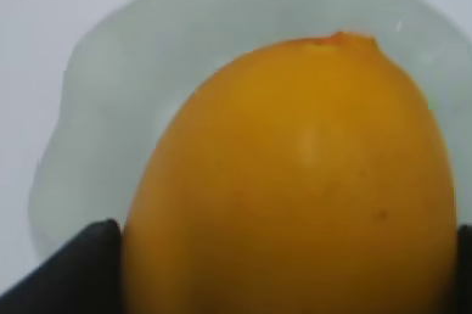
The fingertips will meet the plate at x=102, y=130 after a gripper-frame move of 8 centimetres left, 3 centimetres down and 16 centimetres forward.
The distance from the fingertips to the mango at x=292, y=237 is 3 centimetres.
